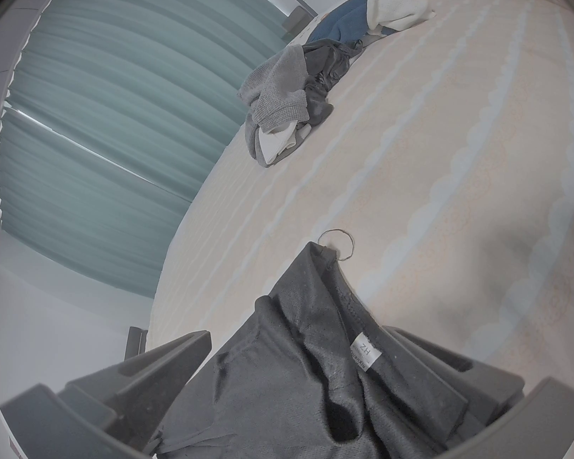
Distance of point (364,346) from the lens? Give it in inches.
3.9 inches
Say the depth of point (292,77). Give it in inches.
10.7 inches
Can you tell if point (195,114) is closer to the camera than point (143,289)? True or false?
True
